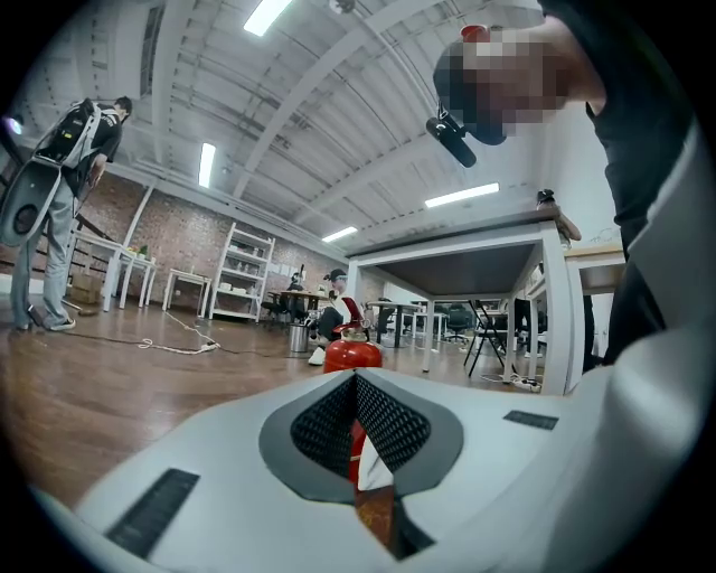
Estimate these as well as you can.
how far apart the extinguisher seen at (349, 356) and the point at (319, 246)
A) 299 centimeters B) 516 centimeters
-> B)
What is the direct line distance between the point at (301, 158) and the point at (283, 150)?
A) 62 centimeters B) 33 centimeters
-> B)
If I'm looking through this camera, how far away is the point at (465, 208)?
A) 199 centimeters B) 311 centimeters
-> B)
